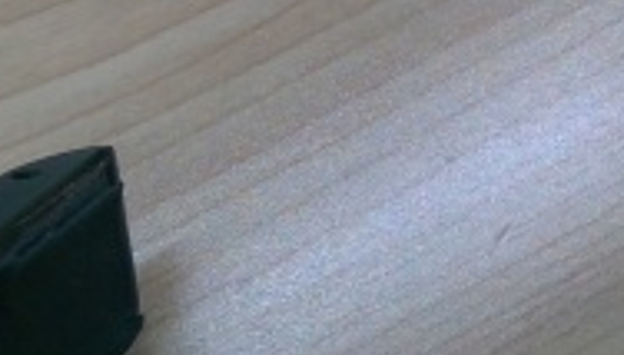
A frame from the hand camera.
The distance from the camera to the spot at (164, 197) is 12 cm.
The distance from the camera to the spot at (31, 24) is 13 cm.
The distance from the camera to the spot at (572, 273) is 11 cm.
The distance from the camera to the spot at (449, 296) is 11 cm.
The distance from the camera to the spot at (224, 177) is 12 cm.
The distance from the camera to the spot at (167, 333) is 11 cm.
